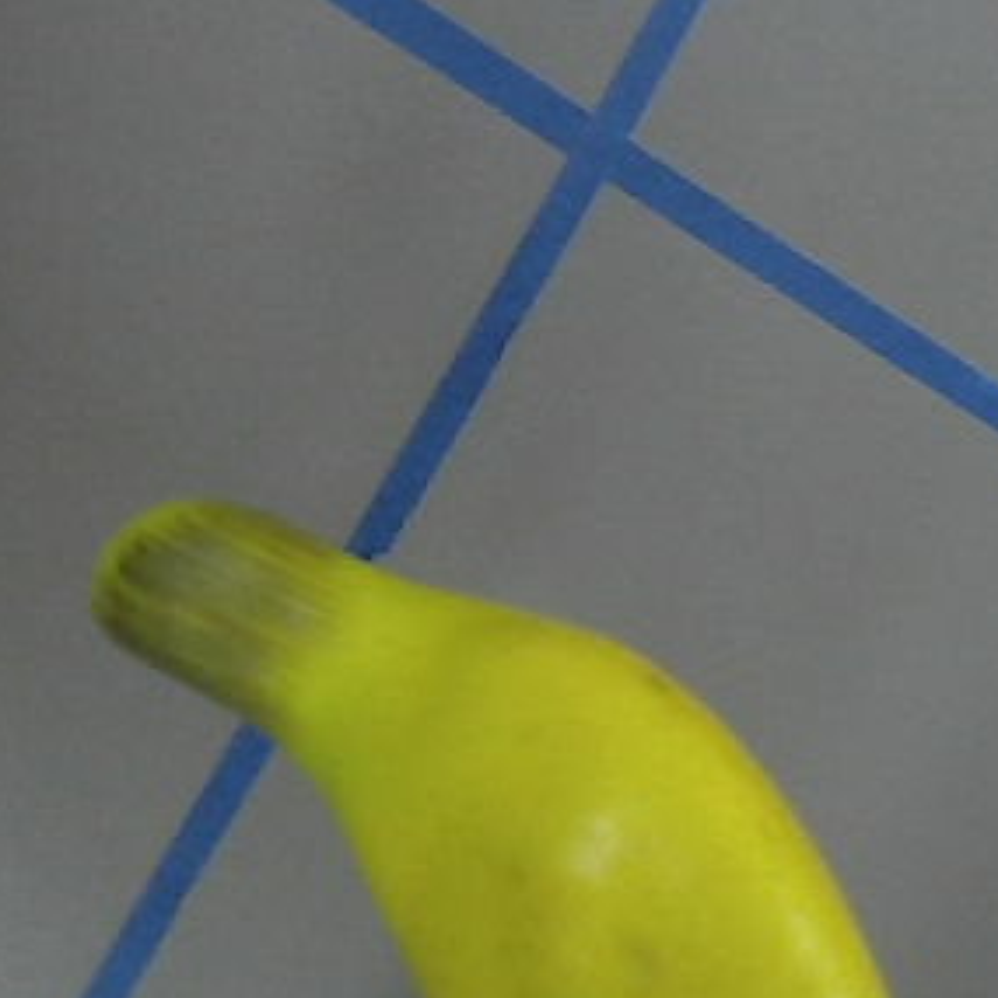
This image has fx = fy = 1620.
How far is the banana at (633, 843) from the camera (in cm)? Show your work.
True span ~ 3.5 cm
Edge pixels: (416, 978), (758, 767)
Span in pixels = sqrt((758 - 416)**2 + (978 - 767)**2) = 402 px
Distance from the camera = focal length * true span / span in pixels = 1620 * 3.5 / 402 = 14.1 cm
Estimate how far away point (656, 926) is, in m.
0.133
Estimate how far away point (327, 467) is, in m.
0.347
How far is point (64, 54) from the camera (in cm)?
30.1
